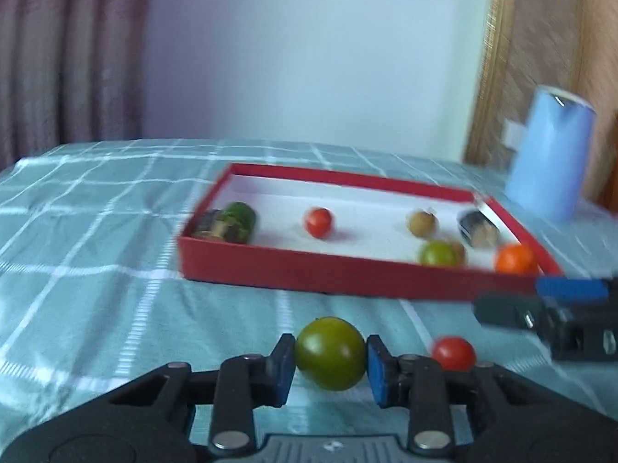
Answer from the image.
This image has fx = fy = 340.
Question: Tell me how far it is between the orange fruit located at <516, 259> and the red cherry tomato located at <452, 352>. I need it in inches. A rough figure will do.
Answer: 5 inches

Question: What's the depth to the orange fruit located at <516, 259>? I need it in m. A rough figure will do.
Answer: 0.26 metres

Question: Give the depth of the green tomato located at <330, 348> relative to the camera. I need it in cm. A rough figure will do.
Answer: 14 centimetres

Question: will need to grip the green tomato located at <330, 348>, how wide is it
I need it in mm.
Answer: 32 millimetres

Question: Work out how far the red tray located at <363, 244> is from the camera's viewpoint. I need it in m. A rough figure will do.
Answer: 0.31 metres

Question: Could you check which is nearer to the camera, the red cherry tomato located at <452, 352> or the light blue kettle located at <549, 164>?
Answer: the red cherry tomato

